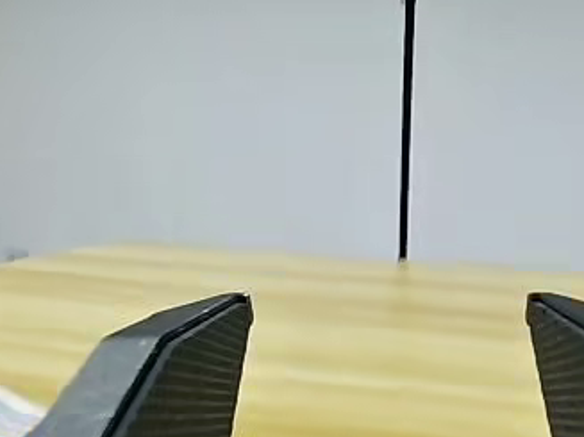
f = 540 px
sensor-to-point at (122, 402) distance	6.5 centimetres.
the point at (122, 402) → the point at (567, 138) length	177.5 centimetres.
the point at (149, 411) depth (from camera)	6.7 centimetres.
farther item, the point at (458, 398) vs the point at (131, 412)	The point at (458, 398).
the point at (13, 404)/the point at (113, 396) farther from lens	The point at (13, 404).
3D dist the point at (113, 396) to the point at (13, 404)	39.0 centimetres.
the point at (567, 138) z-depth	159.0 centimetres.
